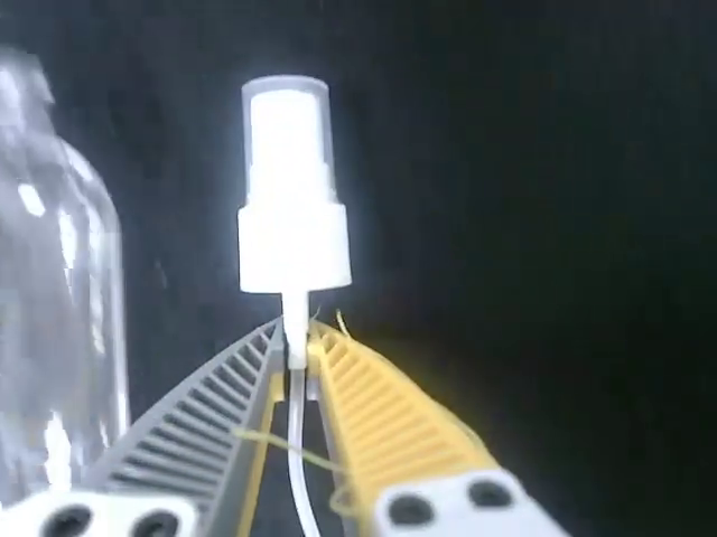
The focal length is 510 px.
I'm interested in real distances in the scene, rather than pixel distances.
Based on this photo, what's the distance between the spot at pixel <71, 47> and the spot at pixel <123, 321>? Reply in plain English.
Measured in 3D, the distance from the spot at pixel <71, 47> to the spot at pixel <123, 321> is 2.6 in.

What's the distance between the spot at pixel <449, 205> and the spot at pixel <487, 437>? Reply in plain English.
The actual distance between the spot at pixel <449, 205> and the spot at pixel <487, 437> is close to 2.3 in.

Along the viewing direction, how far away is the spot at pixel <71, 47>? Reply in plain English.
The distance between the camera and the spot at pixel <71, 47> comes out to 4.8 in.

